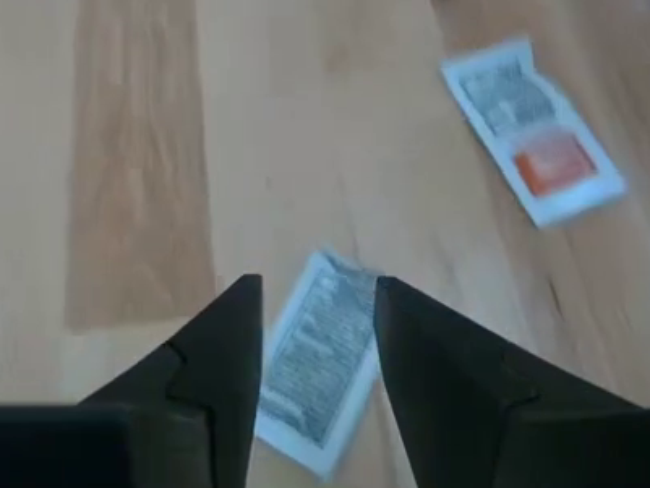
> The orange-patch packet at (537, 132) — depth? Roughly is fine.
Maybe 17 centimeters.
